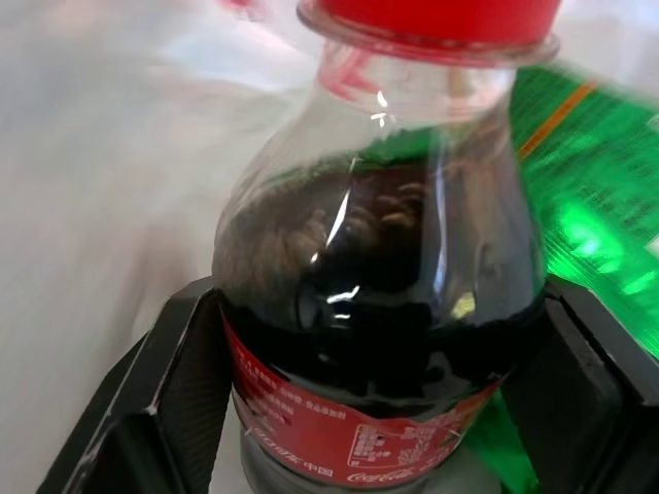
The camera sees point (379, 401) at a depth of 6 cm.
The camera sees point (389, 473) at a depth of 7 cm.
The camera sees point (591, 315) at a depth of 7 cm.
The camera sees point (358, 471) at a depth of 7 cm.
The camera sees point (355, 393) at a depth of 6 cm.
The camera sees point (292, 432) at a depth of 7 cm.
